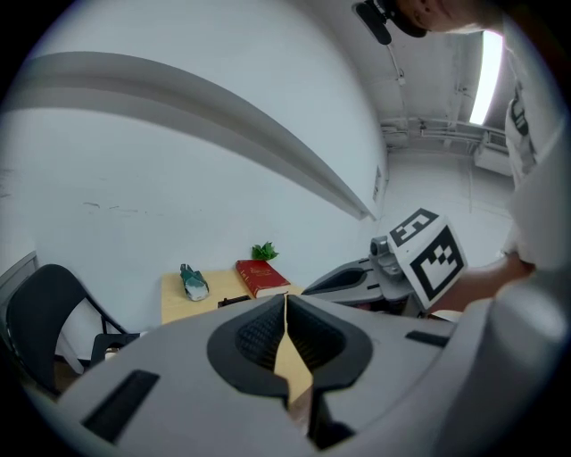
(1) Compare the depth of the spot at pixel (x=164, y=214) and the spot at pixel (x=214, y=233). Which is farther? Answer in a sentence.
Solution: The spot at pixel (x=214, y=233) is deeper.
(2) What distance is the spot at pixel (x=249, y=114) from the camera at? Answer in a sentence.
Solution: Its depth is about 18.8 inches.
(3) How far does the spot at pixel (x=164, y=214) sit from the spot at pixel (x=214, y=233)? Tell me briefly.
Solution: Estimated: 9.4 inches.
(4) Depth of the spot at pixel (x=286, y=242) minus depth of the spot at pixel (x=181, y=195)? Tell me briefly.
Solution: By about 19.9 inches.
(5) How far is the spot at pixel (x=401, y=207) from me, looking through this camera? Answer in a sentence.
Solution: That's 87.7 inches.
